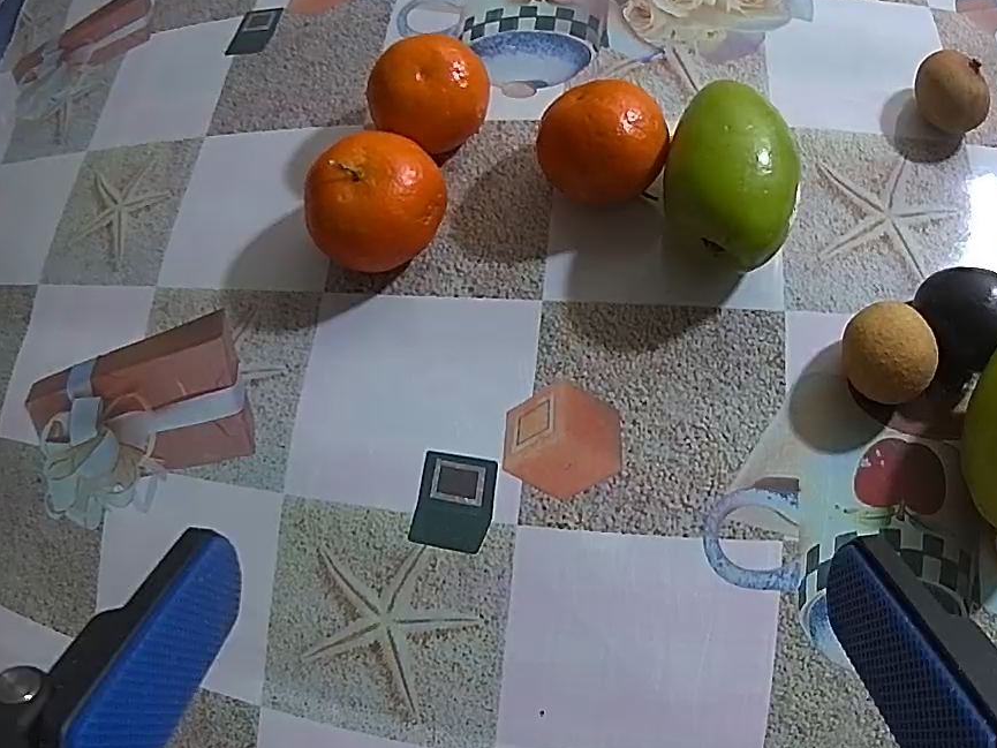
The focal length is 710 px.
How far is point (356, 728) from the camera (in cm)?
15.9
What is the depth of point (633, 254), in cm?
19.3
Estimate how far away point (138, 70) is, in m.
0.258
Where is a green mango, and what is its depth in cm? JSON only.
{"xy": [731, 173], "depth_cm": 16.0}
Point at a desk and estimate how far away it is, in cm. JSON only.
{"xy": [632, 621], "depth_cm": 15.9}
